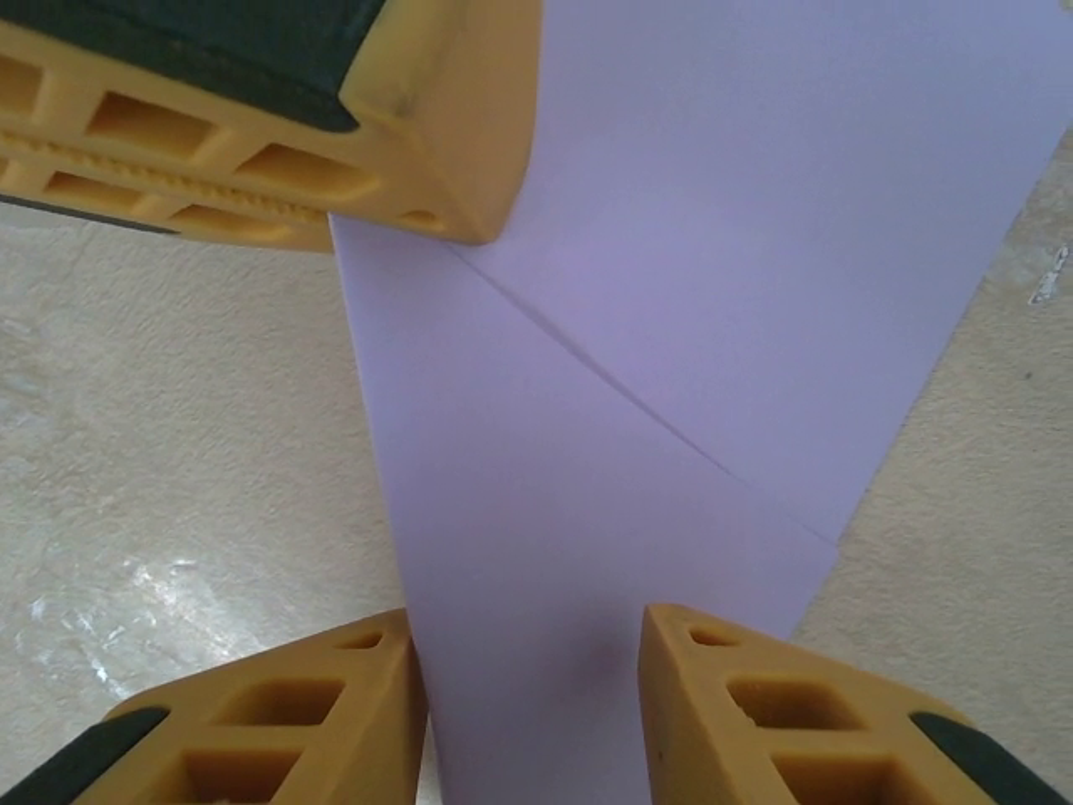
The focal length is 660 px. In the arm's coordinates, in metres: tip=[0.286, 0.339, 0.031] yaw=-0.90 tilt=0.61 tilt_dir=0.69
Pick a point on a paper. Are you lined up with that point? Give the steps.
Paper: pixel (639, 401)
Where the gripper would land if lowered vertically: (538, 619)
Error right in the image ~ 0.017 m
Error up in the image ~ 0.035 m
Image right, in the arm's axes = (cos(yaw), sin(yaw)) = (cos(-0.90), sin(-0.90)) = (0.622, -0.783)
Image up, in the arm's axes = (-sin(yaw), cos(yaw)) = (0.783, 0.622)
Move = error right * image right + error up * image up = 0.017 * (0.622, -0.783) + 0.035 * (0.783, 0.622) = (0.038, 0.008) m
Target = tip + move = (0.286, 0.339) + (0.038, 0.008) = (0.324, 0.347) m
Distance to move = sqrt(0.038**2 + 0.008**2) = 0.039 m
Lined up (within 0.02 m)? 0.039 >= 0.02, so no
